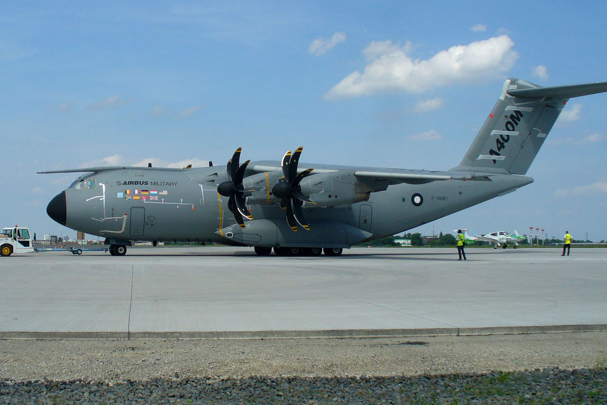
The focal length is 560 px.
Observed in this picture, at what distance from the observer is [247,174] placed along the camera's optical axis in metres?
25.4

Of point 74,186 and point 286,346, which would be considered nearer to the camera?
point 286,346

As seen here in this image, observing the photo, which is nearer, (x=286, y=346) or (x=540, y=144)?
(x=286, y=346)

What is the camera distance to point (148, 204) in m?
23.9

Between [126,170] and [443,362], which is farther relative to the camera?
[126,170]

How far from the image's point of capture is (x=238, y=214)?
23170 millimetres

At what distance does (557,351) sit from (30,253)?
98.2ft

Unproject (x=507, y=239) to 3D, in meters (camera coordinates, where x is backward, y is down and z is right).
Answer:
(-57.61, 3.73, 20.93)

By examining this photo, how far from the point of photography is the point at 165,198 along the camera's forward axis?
2411cm

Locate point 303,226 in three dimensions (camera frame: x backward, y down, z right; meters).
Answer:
(-22.92, 0.99, 0.01)

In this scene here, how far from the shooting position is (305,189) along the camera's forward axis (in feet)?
74.3

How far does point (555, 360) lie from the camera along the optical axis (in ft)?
19.4

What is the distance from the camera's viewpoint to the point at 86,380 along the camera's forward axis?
199 inches

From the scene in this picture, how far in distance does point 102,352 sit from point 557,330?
5.71 m

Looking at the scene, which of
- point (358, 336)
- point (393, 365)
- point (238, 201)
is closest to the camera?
point (393, 365)

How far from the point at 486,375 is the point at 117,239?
2204 cm

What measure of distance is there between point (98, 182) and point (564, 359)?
69.8 feet

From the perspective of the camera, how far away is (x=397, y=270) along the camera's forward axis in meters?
17.1

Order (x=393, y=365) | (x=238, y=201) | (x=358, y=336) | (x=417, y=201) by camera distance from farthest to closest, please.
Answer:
1. (x=417, y=201)
2. (x=238, y=201)
3. (x=358, y=336)
4. (x=393, y=365)

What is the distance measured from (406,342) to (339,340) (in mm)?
800

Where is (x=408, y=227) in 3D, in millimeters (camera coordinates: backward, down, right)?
(-27961, 1261, 5221)

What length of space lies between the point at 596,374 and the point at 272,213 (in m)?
20.1

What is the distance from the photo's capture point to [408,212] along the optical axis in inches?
1078
